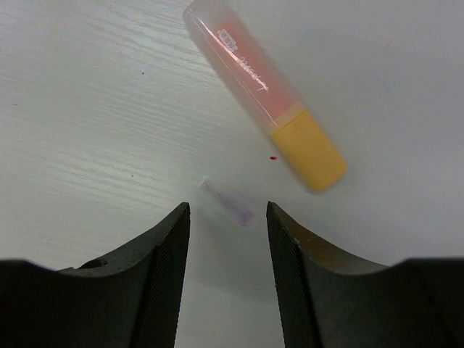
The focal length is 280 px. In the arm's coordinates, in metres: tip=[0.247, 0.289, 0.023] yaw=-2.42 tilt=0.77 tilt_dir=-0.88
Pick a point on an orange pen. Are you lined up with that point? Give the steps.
Orange pen: pixel (243, 65)
Going straight down, the gripper lands at: (226, 208)
Error right in the picture ≈ 0.009 m
Error up in the picture ≈ 0.075 m
Picture right, in the arm's axes = (cos(yaw), sin(yaw)) = (cos(-2.42), sin(-2.42)) = (-0.751, -0.661)
Picture up, in the arm's axes = (-sin(yaw), cos(yaw)) = (0.661, -0.751)
Move = error right · picture right + error up · picture up = 0.009 · (-0.751, -0.661) + 0.075 · (0.661, -0.751) = (0.043, -0.062) m
Goal = tip + move = (0.247, 0.289) + (0.043, -0.062) = (0.290, 0.227) m
Length of the move = √(0.043² + (-0.062)²) = 0.075 m
Lined up (within 0.02 m)? 0.075 ≥ 0.02, so no
